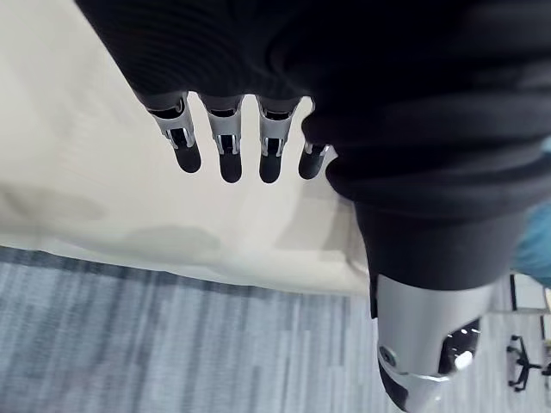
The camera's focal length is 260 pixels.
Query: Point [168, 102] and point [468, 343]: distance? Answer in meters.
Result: 0.13
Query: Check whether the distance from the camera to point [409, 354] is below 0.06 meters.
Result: no
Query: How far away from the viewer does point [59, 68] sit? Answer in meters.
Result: 0.18
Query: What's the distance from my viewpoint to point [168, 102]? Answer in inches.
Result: 4
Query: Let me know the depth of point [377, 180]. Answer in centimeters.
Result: 6
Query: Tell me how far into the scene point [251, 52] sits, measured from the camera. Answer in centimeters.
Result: 6
